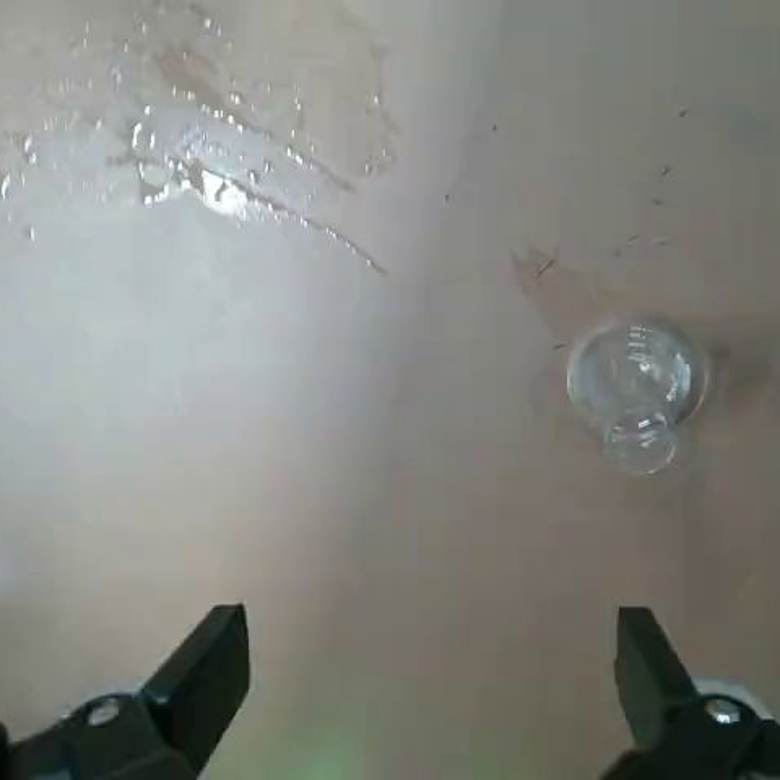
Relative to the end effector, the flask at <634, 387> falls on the right.
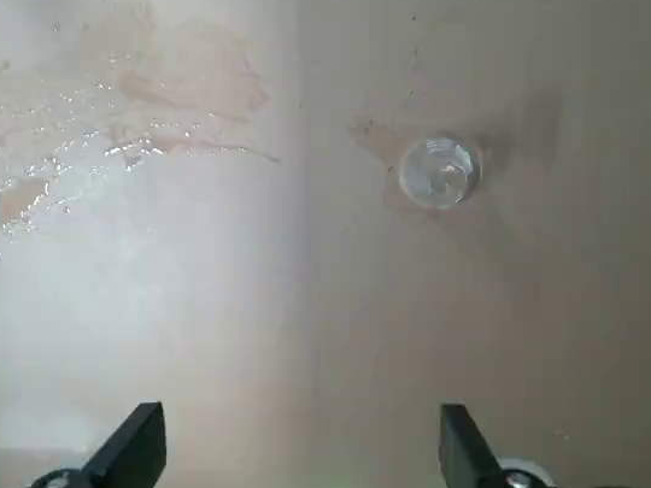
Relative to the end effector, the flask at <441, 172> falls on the right.
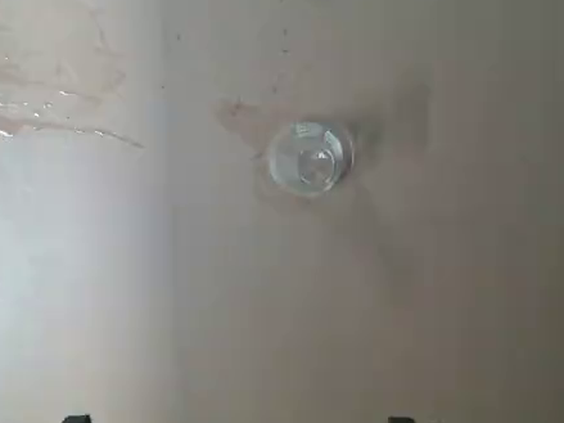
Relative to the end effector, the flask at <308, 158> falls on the right.
